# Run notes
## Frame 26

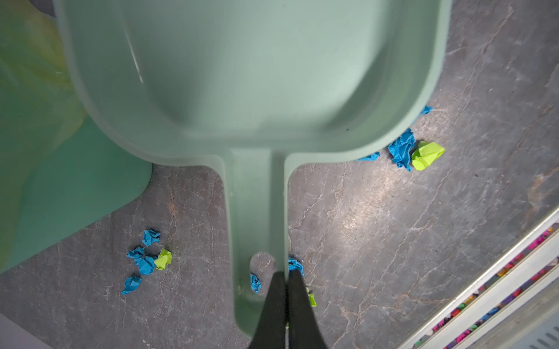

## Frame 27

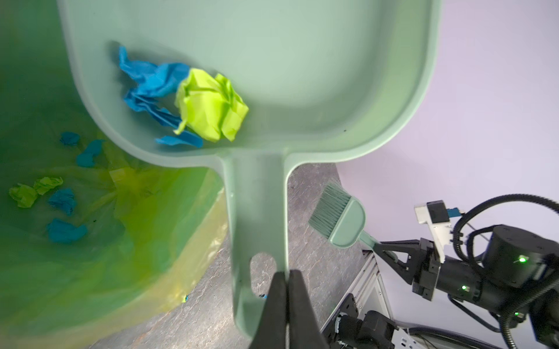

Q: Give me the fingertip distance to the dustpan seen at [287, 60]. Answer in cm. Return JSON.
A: {"answer_cm": 10.3}
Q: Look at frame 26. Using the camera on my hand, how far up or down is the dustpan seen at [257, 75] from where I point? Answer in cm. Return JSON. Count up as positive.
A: {"up_cm": 8.4}
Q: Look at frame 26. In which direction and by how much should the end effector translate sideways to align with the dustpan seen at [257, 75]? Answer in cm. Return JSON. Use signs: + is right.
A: {"right_cm": -1.2}
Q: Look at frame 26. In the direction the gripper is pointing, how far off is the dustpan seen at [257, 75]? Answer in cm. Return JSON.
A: {"answer_cm": 5.1}
